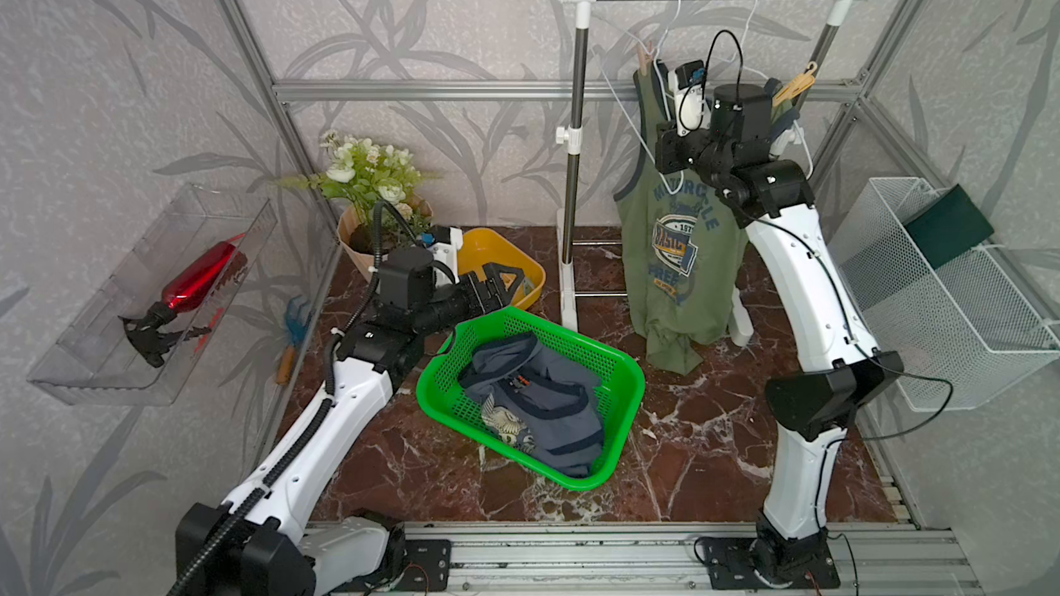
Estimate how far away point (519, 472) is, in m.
0.84
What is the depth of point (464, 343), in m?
0.94
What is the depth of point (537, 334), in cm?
94.3
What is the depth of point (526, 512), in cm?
80.5
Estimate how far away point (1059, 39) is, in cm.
62.3
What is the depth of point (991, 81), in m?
0.71
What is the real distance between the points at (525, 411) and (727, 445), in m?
0.38
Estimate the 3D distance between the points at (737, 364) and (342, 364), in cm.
78.7
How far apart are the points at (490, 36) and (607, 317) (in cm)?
62.3
